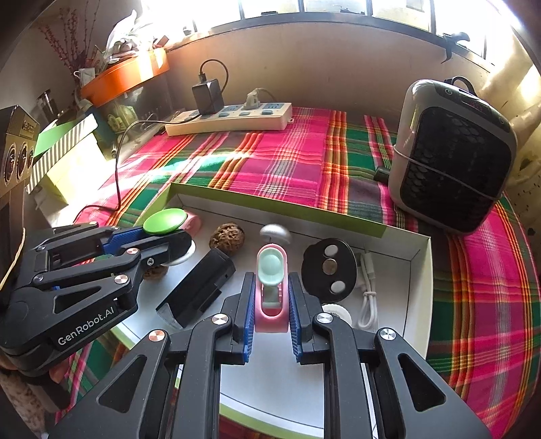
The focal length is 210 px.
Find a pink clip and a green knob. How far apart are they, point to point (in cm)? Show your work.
Pink clip: pixel (271, 311), depth ≈ 10.1 cm
Green knob: pixel (164, 221), depth ≈ 13.1 cm
Offset across the image ≈ 8.7 cm
Depth offset = 13.1 − 10.1 = 3.0 cm
Distance = √(offset across the image² + depth offset²) = √(8.7² + 3.0²) = 9.2 cm
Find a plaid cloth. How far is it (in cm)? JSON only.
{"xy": [324, 160], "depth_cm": 24.7}
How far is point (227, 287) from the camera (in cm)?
15.7
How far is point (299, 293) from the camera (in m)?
0.10
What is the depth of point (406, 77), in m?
0.27
